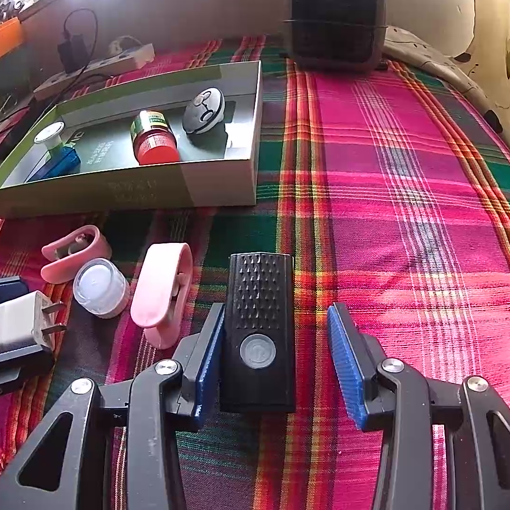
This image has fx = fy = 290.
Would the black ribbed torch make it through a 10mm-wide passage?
no
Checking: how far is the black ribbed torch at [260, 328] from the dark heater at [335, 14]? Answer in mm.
319
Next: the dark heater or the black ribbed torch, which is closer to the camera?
black ribbed torch
